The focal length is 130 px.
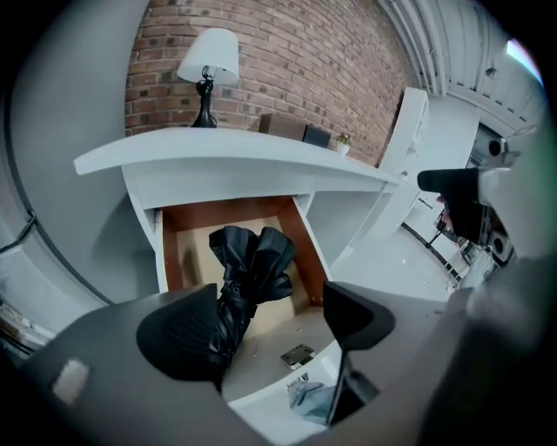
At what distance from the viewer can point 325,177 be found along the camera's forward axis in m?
0.260

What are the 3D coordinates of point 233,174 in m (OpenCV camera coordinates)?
(-0.060, -0.065, 0.173)

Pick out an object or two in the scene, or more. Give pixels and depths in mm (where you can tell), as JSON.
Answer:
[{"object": "open wooden drawer", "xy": [302, 238], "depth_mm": 307}, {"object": "black folded umbrella", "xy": [254, 266], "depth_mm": 181}, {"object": "lamp", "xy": [207, 65]}]

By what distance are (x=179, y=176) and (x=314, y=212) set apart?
3.002 ft

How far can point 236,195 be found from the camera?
0.659ft

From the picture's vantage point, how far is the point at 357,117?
2.762ft

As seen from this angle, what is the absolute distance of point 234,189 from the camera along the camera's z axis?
0.192 meters

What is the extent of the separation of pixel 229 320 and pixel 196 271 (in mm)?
148

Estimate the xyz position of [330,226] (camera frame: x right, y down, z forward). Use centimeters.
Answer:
(36.1, 3.5, 85.0)

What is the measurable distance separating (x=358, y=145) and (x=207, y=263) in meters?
1.495

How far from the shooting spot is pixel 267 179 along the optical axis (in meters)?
0.205

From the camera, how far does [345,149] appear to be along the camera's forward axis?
81.3cm

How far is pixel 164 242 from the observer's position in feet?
0.562

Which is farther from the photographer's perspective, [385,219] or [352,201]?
[385,219]

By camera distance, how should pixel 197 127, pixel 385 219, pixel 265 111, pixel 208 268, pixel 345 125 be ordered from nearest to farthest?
pixel 208 268 → pixel 197 127 → pixel 265 111 → pixel 345 125 → pixel 385 219

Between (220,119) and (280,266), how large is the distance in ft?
2.231

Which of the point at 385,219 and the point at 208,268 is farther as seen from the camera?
the point at 385,219

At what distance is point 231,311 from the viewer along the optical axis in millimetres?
161
